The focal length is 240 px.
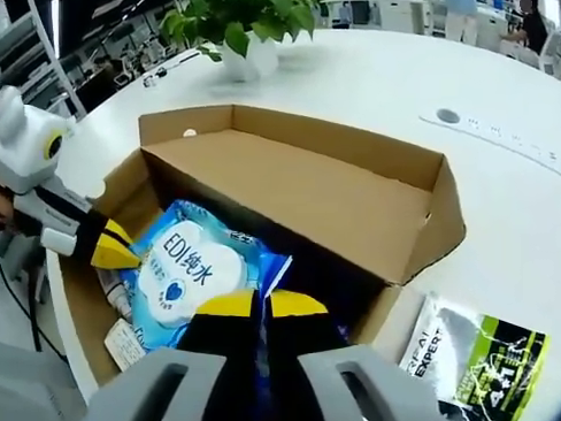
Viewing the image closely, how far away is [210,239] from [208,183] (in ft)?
0.138

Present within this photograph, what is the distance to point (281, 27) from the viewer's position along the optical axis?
1.365 feet

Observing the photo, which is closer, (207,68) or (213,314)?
(213,314)

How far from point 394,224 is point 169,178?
217mm

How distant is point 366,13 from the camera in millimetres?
3013

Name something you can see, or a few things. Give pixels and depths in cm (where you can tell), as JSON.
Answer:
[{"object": "white table", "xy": [513, 177]}, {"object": "green-and-black packet", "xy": [479, 354]}, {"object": "potted plant", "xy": [244, 14], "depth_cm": 37.3}]

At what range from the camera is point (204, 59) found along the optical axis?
0.905 m

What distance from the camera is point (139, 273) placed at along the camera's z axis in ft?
0.600

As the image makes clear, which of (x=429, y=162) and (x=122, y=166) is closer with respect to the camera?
(x=429, y=162)

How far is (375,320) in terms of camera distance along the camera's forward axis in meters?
0.091

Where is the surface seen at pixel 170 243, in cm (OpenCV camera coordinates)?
(-9.2, 3.0, 19.0)

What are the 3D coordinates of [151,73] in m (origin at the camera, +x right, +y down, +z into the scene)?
(-0.781, -0.823, 1.145)

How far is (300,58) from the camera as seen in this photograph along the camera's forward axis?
57.8cm

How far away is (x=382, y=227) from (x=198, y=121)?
0.273 m

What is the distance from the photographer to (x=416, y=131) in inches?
11.26

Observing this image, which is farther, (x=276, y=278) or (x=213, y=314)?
(x=276, y=278)

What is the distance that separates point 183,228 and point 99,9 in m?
6.684

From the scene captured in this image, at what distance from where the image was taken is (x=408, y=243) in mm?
129
